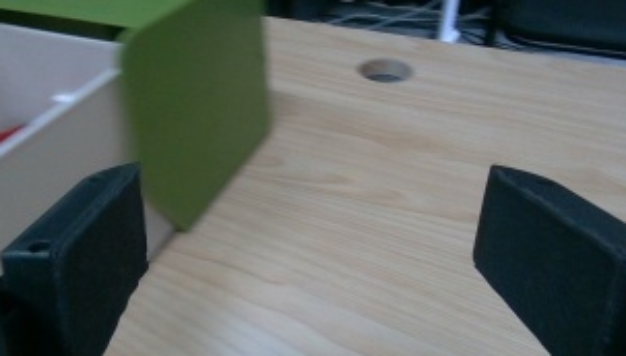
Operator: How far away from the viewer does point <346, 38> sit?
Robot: ~49.5 cm.
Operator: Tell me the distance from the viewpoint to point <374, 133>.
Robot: ~35.2 cm.
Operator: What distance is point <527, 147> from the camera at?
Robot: ~33.7 cm.
